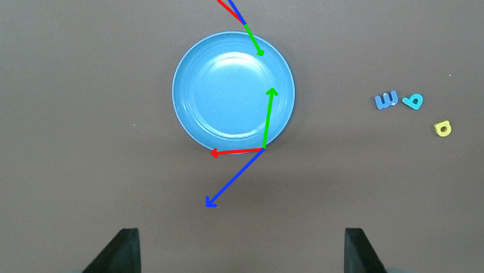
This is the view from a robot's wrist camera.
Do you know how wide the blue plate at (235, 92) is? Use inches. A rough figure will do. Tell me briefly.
The width of the blue plate at (235, 92) is 8 inches.
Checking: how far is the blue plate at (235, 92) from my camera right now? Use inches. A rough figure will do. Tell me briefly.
The camera sees the blue plate at (235, 92) at a depth of 23 inches.
